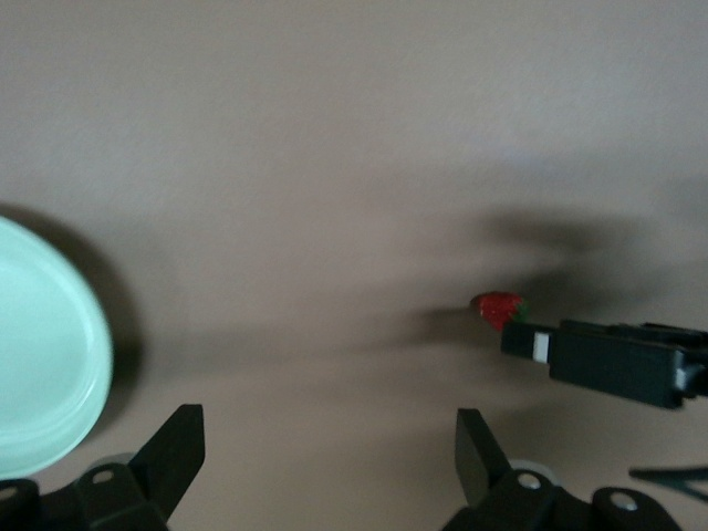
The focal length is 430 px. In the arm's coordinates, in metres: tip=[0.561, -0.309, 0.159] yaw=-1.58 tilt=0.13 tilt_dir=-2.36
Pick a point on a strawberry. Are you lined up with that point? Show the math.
Strawberry: at (498, 306)
Spot straight below the gripper: (323, 313)
Error right in the image ≈ 0.123 m
Error up in the image ≈ 0.009 m
Image right, in the arm's axes = (cos(yaw), sin(yaw)) = (cos(-1.58), sin(-1.58)) = (-0.009, -1.000)
Image up, in the arm's axes = (-sin(yaw), cos(yaw)) = (1.000, -0.009)
Move = error right × image right + error up × image up = 0.123 × (-0.009, -1.000) + 0.009 × (1.000, -0.009) = (0.008, -0.123) m
Target = tip + move = (0.561, -0.309) + (0.008, -0.123) = (0.569, -0.432) m
Distance to move = √(0.008² + (-0.123)²) = 0.123 m
Lined up (within 0.02 m)? 0.123 ≥ 0.02, so no
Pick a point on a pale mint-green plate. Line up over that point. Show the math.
Pale mint-green plate: at (55, 337)
Spot straight below the gripper: (323, 313)
Error right in the image ≈ -0.193 m
Error up in the image ≈ -0.009 m
Image right, in the arm's axes = (cos(yaw), sin(yaw)) = (cos(-1.58), sin(-1.58)) = (-0.009, -1.000)
Image up, in the arm's axes = (-sin(yaw), cos(yaw)) = (1.000, -0.009)
Move = error right × image right + error up × image up = -0.193 × (-0.009, -1.000) + (-0.009) × (1.000, -0.009) = (-0.007, 0.193) m
Target = tip + move = (0.561, -0.309) + (-0.007, 0.193) = (0.554, -0.116) m
Distance to move = √((-0.007)² + 0.193²) = 0.193 m
Already lined up (within 0.02 m)? 0.193 ≥ 0.02, so no
